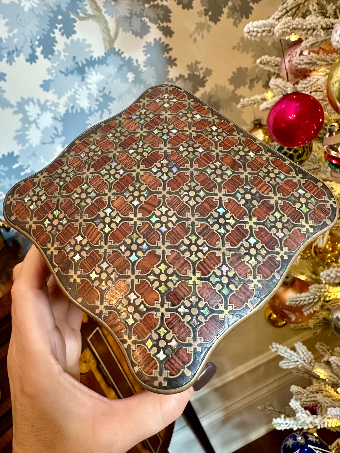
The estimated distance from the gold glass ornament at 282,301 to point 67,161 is 0.336 meters.
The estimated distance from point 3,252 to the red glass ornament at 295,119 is 0.452 meters.
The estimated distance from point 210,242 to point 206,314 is 0.069 meters.
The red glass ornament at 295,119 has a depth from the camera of 0.435 meters.
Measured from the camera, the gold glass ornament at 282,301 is 0.557 meters away.
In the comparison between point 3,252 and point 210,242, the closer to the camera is point 210,242.
